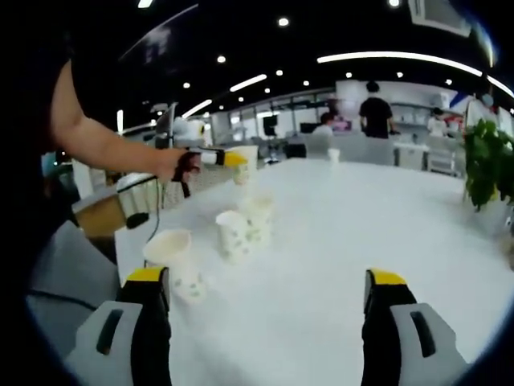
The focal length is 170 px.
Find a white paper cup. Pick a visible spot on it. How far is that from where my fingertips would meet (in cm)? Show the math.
Where the fingertips would meet: pixel (279, 265), depth ≈ 12.8 cm
White paper cup: pixel (233, 225), depth ≈ 27.0 cm
Forward = object depth - fingertip depth = 27.0 - 12.8 = 14.2 cm
Right of the fingertips ≈ -6.3 cm
Down from the fingertips ≈ -0.7 cm
Total distance = sqrt(forward^2 + right^2 + down^2) = sqrt(14.2^2 + (-6.3)^2 + (-0.7)^2) = 15.6 cm
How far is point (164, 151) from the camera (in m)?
0.33
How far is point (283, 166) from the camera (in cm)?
101.1
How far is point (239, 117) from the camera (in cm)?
519.8
